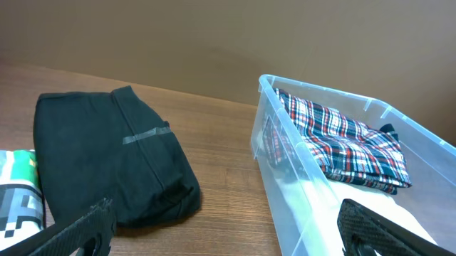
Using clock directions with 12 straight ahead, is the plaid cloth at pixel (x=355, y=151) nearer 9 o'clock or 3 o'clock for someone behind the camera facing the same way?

3 o'clock

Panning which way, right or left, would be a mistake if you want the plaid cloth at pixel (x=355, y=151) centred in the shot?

left

